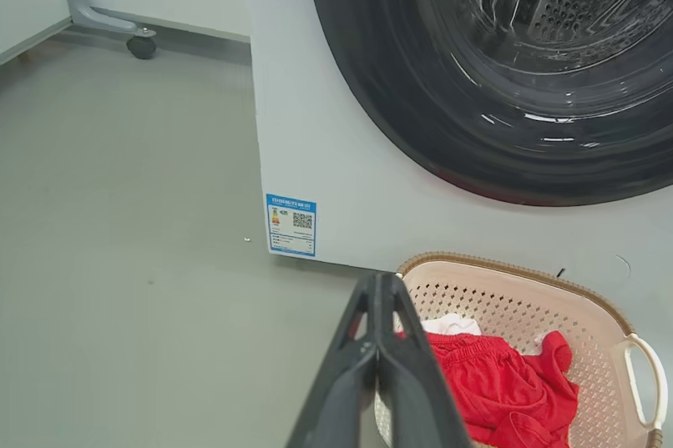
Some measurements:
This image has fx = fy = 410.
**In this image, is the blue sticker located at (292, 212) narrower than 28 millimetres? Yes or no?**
no

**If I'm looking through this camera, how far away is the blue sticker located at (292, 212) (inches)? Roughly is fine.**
22 inches

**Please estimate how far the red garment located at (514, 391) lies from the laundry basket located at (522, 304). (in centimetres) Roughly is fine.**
12 centimetres

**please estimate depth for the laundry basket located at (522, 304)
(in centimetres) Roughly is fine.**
53 centimetres

